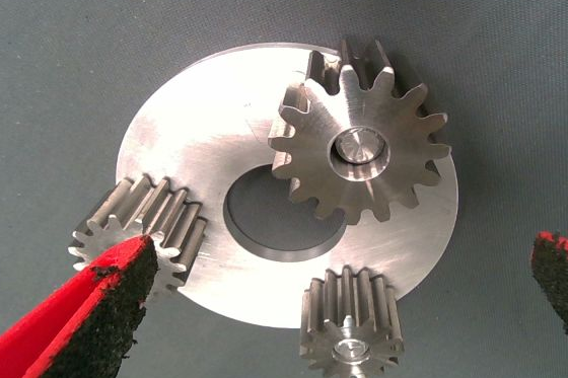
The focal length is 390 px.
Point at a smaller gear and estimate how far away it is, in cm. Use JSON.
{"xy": [136, 209], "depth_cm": 13.3}
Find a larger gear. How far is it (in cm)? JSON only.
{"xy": [354, 147], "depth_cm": 11.0}
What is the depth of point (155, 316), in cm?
19.5
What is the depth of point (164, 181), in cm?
14.3
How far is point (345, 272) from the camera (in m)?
0.164
